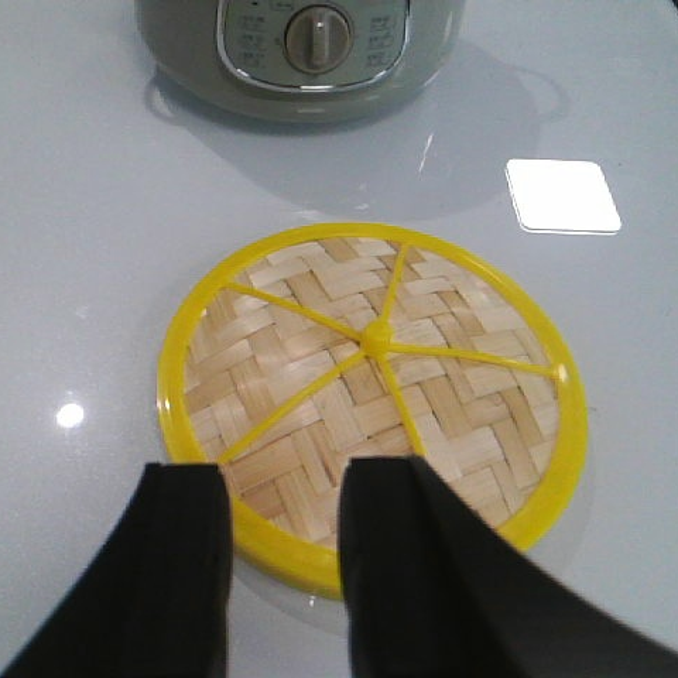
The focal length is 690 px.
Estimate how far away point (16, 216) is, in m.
0.447
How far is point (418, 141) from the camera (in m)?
0.511
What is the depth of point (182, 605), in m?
0.078
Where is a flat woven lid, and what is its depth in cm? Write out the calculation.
Location: (372, 397)
Edge pixels: (169, 451), (567, 348)
Span in pixels = √((567 − 169)² + (451 − 348)²) = 411 px
Physical span ≈ 21.6 cm
Depth = focal length × physical span ÷ span in pixels = 690 × 21.6 ÷ 411 = 36.3 cm
